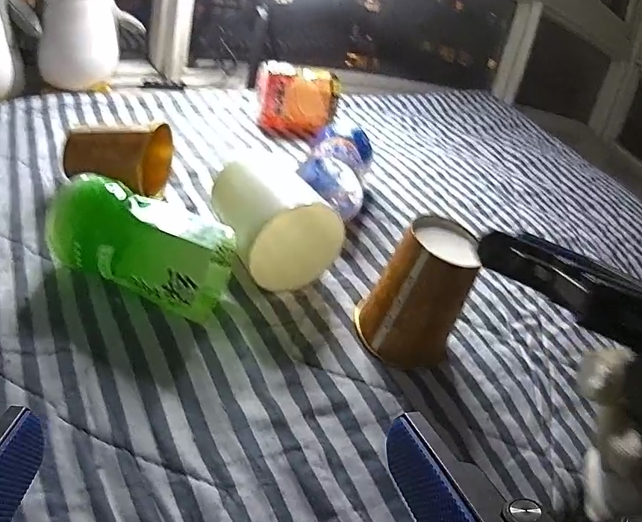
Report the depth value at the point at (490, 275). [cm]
44 centimeters.
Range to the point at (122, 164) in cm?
34 centimeters.
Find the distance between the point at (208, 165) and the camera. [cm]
46 centimeters.
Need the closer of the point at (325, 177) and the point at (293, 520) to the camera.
The point at (293, 520).
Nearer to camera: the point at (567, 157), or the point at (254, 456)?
The point at (254, 456).
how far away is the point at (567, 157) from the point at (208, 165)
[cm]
71 centimeters.
